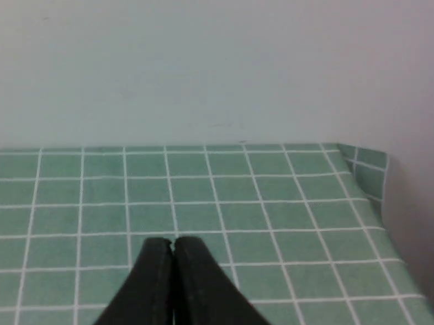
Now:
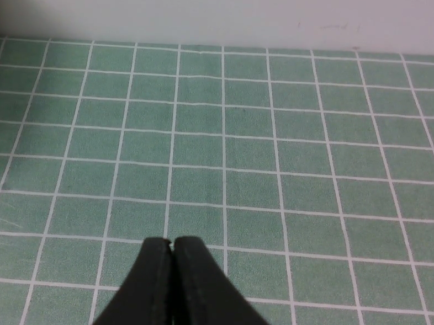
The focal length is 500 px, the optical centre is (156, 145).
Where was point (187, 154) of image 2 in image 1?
[94, 255]
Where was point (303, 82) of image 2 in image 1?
[198, 176]
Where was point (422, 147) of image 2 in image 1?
[308, 229]
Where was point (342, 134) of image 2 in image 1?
[236, 223]
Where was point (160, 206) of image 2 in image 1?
[68, 311]
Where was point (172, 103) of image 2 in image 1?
[78, 205]
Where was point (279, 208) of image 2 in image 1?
hidden
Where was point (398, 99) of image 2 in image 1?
[283, 185]
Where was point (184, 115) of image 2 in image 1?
[89, 216]
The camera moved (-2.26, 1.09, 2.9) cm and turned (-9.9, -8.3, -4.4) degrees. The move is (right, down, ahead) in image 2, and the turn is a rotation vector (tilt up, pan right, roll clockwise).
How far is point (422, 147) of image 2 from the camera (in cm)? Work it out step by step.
In image 1: (308, 229)
Lens distortion: small
Without the rotation = (308, 229) rotated by (9.9, 8.3, 4.4) degrees = (384, 159)
Disparity in x = 384 - 422 = -38 px
Pixels from centre = 384 - 156 = 228 px
Depth = (focal length * move right - pixels from centre * move ahead) / disparity = (500 * (-2.26) - 228 * 2.9) / (-38) = (-1130 - 661.2) / (-38) = -1791.2 / (-38) = 47.1 cm
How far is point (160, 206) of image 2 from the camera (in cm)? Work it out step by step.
In image 1: (68, 311)
Lens distortion: small
Without the rotation = (68, 311) rotated by (9.9, 8.3, 4.4) degrees = (135, 214)
Disparity in x = 135 - 160 = -25 px
Pixels from centre = 135 - 156 = -21 px
Depth = (focal length * move right - pixels from centre * move ahead) / disparity = (500 * (-2.26) - (-21) * 2.9) / (-25) = (-1130 - (-60.9)) / (-25) = -1069.1 / (-25) = 42.8 cm
